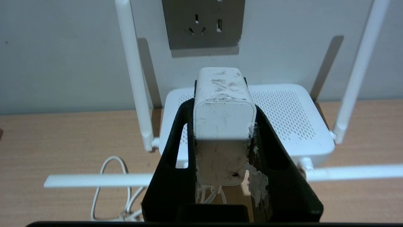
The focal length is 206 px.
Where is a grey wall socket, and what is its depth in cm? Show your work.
Pixel: (203, 23)
Endpoints: (165, 24), (242, 24)
Apparent size = 242 - 165 = 77 px
True size ≈ 8.6 cm
Depth = focal length * true size / apparent size = 206 * 8.6 / 77 = 23.0 cm
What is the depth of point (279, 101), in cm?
26.7
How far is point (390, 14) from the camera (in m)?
0.241
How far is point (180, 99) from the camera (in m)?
0.277
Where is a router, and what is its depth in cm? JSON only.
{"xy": [283, 116], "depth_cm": 24.7}
